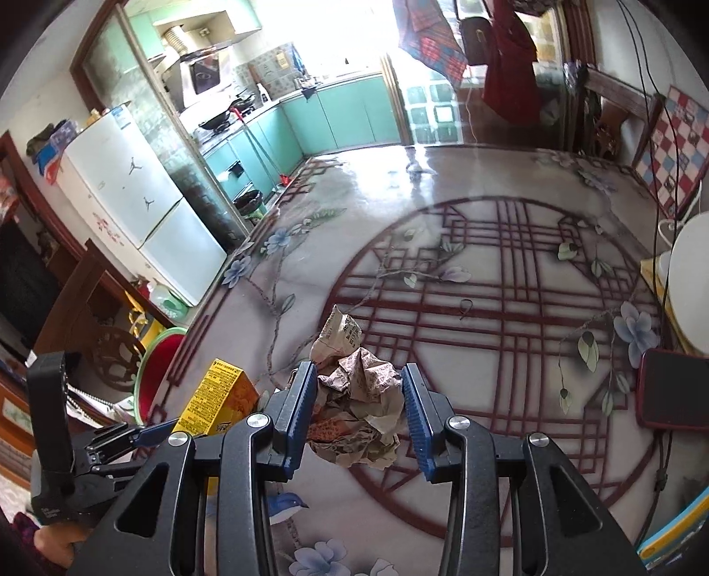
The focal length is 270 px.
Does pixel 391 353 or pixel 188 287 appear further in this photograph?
pixel 188 287

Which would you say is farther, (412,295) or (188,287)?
(188,287)

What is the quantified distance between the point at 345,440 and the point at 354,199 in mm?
415

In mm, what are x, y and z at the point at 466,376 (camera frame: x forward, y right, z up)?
(227, 101, -70)

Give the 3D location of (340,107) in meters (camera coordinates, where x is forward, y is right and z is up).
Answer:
(2.106, -0.135, 1.792)

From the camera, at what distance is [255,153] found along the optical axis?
1.972 metres

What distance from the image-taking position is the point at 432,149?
0.503 meters

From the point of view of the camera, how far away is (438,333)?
0.861ft

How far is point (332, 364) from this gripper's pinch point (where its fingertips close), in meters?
0.015

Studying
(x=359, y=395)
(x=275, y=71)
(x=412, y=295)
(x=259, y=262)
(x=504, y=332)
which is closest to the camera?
(x=359, y=395)

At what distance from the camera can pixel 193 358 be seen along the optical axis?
342mm

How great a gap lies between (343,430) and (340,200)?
421 mm

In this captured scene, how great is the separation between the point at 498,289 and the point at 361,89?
2.474 metres

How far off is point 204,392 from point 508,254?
1.195ft

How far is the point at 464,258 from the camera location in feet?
1.012

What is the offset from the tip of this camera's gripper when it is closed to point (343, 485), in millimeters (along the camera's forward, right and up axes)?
(69, -12, -126)

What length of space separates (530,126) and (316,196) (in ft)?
2.849

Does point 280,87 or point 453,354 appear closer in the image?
point 453,354

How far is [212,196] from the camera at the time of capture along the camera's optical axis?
5.275 ft

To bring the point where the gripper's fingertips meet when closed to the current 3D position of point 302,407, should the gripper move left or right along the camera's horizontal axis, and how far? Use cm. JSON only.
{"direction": "left", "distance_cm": 1.9}

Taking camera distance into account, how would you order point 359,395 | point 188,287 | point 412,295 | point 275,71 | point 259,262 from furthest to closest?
point 275,71 → point 188,287 → point 259,262 → point 412,295 → point 359,395

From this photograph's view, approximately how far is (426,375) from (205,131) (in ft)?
9.172

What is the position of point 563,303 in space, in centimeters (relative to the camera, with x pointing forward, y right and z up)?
(23.1, 22.3, -0.4)

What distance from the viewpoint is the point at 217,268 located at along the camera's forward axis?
1838mm

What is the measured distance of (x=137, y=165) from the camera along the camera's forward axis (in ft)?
3.587

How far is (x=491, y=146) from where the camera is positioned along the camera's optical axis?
46.0 cm

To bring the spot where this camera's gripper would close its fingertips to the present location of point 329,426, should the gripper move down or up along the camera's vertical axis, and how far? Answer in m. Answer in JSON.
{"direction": "down", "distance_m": 0.024}
